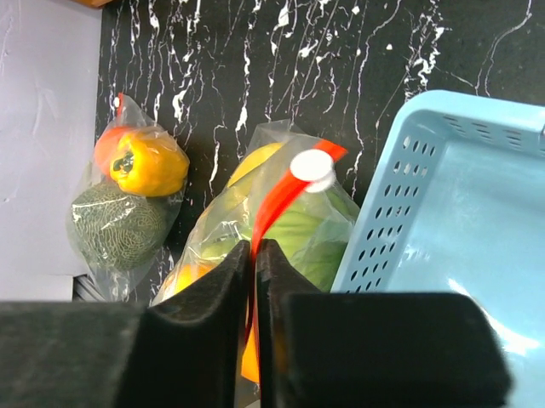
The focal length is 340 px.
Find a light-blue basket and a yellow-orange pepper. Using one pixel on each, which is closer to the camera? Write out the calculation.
Light-blue basket: at (451, 220), depth: about 24.0 cm
Yellow-orange pepper: at (148, 165), depth: about 37.9 cm
Depths: 24.0 < 37.9
Answer: light-blue basket
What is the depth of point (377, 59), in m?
0.27
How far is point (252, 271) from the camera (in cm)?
12.5
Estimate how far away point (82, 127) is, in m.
0.62
